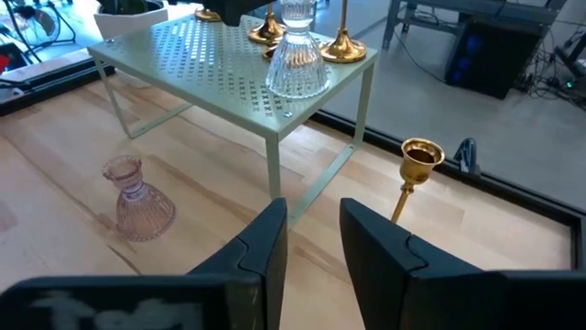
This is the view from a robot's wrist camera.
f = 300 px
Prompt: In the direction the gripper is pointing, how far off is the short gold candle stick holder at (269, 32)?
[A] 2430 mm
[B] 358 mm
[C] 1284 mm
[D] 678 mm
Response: B

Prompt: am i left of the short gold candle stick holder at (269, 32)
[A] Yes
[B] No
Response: B

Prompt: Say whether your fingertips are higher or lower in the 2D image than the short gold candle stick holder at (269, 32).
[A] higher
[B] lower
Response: B

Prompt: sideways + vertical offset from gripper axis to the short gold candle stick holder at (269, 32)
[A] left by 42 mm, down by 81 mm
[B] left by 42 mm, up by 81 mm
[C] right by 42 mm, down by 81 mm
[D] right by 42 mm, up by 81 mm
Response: B

